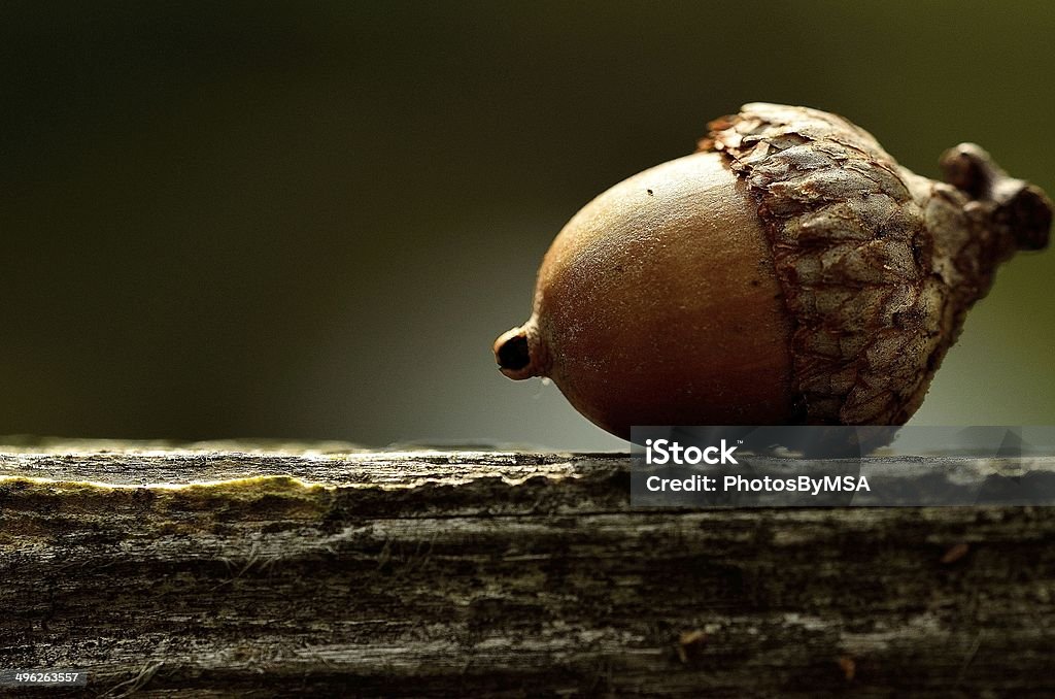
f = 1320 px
<question>what length is the acorn
Report lengths in cm. Just the number.</question>
<answer>2.7</answer>
<question>Looking at the picture, what's the actual width of the acorn, in cm? Just the number.</question>
<answer>1.5</answer>
<question>What's the range from the camera to the acorn, in cm? Just the number.</question>
<answer>6.1</answer>
